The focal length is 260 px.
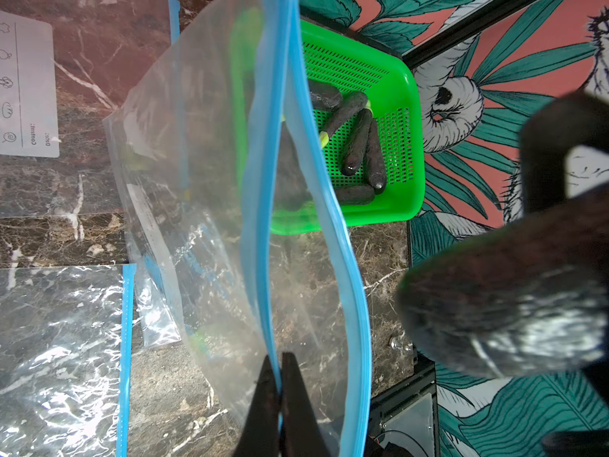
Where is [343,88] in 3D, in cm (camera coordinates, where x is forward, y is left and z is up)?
(50.0, -7.2, 25.5)

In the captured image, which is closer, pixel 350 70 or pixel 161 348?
pixel 161 348

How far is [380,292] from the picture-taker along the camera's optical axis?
58.1cm

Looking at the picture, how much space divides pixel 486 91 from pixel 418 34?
0.202m

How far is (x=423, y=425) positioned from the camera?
66.7 cm

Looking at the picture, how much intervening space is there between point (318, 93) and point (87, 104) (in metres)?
0.335

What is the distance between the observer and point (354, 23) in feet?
1.864

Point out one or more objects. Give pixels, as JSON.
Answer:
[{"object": "blue zipper", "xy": [269, 198]}]

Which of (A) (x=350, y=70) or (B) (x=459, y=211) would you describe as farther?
(B) (x=459, y=211)

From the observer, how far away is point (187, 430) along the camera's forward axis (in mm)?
340

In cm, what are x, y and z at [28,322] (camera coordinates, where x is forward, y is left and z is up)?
(24.4, 29.2, -9.3)

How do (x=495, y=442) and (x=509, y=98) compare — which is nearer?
(x=509, y=98)

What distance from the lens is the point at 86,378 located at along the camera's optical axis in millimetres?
274

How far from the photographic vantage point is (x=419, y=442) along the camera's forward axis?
0.658 metres

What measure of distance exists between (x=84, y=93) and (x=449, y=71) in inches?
29.34

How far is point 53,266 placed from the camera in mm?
256

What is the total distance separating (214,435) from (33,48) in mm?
503

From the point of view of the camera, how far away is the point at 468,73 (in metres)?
0.618
